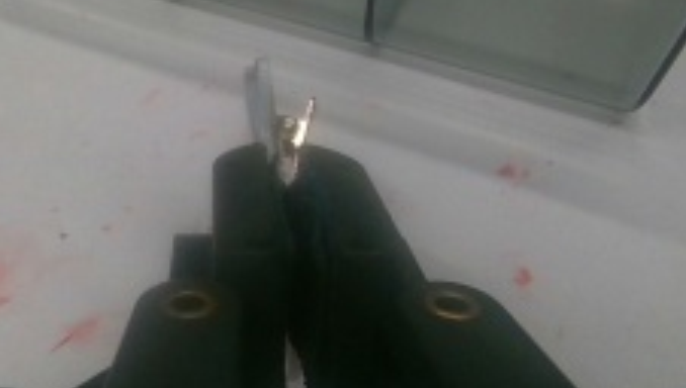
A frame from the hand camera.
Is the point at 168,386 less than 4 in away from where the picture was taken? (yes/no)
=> Yes.
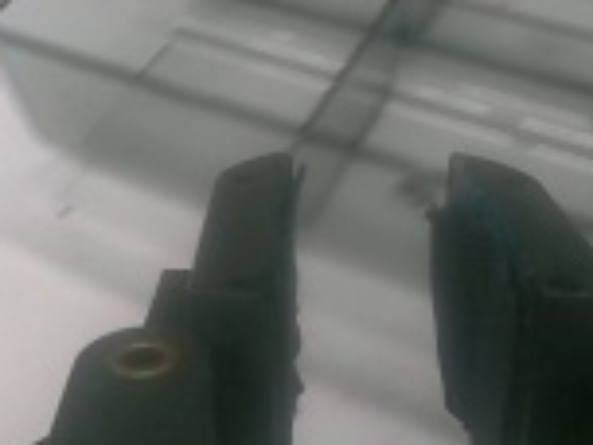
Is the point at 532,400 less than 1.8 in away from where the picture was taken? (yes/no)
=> No.
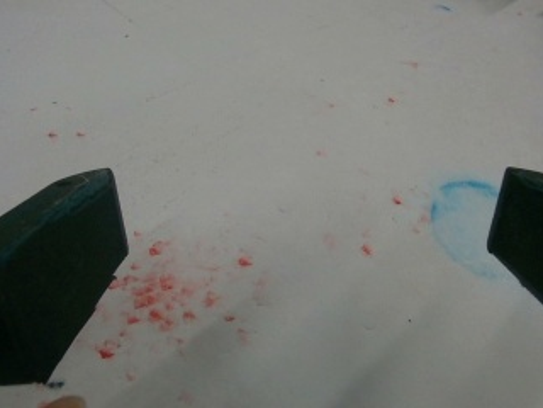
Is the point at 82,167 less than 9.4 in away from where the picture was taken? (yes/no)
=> Yes.
